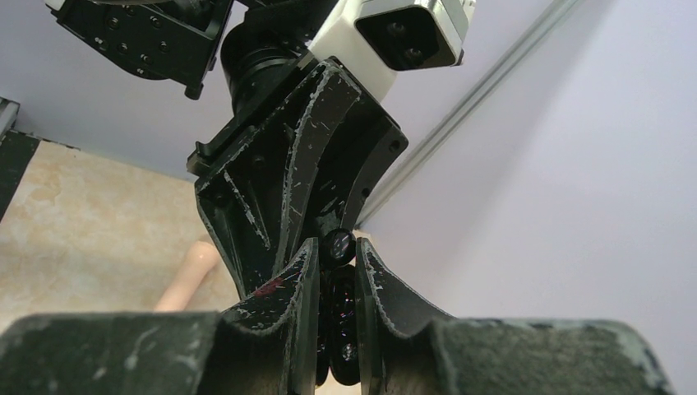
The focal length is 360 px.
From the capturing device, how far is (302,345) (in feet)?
0.268

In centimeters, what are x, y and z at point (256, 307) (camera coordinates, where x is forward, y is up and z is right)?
(7.9, -2.4, -2.1)

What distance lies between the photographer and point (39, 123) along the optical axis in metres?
0.581

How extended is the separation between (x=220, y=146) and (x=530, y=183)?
63.1cm

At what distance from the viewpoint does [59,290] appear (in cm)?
41.7

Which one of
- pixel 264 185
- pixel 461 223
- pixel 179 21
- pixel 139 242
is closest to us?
pixel 264 185

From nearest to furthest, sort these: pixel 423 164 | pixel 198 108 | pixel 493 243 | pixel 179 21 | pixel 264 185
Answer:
pixel 264 185
pixel 179 21
pixel 198 108
pixel 493 243
pixel 423 164

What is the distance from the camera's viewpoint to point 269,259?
0.165 m

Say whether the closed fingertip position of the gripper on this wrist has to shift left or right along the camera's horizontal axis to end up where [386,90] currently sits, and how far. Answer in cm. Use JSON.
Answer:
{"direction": "right", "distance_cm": 2.6}

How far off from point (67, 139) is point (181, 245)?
0.947ft

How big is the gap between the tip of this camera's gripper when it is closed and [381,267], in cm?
4.0

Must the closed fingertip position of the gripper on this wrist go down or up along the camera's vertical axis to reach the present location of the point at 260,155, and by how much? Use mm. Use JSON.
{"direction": "up", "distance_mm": 43}

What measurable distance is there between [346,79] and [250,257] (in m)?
0.096

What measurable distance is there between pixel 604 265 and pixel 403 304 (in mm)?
608

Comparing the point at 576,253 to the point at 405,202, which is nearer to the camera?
the point at 576,253

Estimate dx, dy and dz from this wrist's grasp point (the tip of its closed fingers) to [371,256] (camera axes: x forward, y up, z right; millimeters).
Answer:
(-27, 1, 12)

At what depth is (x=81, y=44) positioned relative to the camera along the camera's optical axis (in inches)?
20.61

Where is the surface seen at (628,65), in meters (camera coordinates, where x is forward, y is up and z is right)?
(0.594, 0.227, 0.473)

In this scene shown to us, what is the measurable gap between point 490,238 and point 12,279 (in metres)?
0.727

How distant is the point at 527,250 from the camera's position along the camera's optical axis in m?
0.641

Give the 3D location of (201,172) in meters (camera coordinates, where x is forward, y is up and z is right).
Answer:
(0.189, 0.015, -0.078)

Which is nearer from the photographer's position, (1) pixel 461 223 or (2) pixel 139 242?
(2) pixel 139 242

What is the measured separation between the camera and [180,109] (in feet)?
2.090

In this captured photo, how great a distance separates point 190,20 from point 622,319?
0.644 meters

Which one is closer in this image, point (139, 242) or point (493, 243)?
point (139, 242)

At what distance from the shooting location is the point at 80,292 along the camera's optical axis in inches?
16.88

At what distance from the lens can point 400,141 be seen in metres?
0.205
